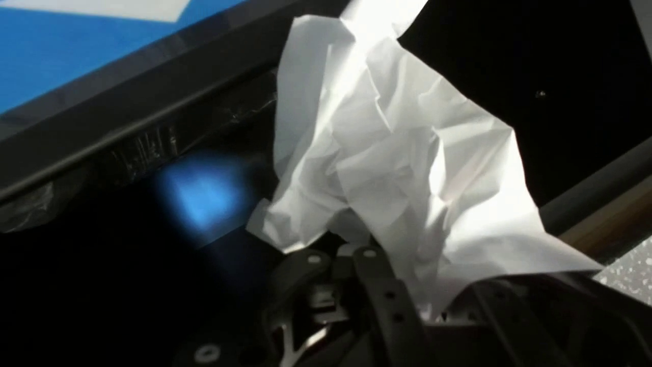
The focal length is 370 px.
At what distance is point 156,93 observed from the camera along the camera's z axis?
13.8 cm

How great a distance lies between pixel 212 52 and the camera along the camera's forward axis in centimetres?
14.1

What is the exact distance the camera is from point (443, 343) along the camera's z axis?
0.287 feet

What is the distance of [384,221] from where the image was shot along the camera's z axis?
0.132 metres

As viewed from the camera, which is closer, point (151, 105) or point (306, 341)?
point (306, 341)

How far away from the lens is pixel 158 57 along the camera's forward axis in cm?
13.7

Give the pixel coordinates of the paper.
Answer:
(377, 148)

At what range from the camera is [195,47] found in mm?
140

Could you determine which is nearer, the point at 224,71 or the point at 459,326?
the point at 459,326

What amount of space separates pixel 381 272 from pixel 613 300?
63 mm

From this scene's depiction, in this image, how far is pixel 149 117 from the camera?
13.9 centimetres

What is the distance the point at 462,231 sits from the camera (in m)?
0.114

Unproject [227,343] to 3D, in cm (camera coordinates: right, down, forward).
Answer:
(-2.3, 3.6, 8.5)

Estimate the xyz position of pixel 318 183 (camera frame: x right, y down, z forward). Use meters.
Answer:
(-0.004, -0.001, 0.144)

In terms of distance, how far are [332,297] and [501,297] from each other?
49 millimetres

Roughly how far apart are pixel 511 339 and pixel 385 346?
29 mm

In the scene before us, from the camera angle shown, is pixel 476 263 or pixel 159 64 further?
pixel 159 64

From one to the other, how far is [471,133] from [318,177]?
0.187 ft
